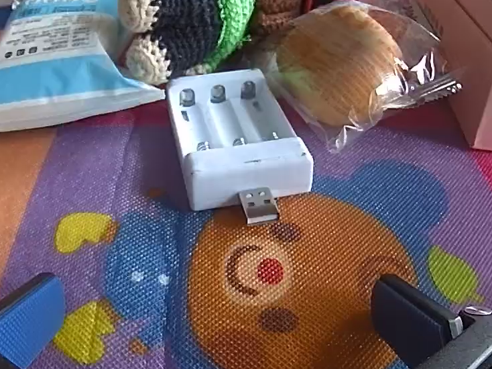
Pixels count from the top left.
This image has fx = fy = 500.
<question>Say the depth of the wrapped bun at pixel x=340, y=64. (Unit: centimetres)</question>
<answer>~21.1 cm.</answer>
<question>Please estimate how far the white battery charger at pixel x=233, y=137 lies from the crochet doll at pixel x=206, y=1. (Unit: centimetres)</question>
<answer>~6.6 cm.</answer>
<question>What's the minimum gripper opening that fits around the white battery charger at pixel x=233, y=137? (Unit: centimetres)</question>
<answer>~4.9 cm.</answer>
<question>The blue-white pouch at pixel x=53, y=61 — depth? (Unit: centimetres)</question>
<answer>~21.1 cm.</answer>
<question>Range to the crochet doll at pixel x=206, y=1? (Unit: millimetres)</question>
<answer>~222 mm.</answer>
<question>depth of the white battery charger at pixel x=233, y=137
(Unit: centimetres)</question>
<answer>~20.5 cm.</answer>
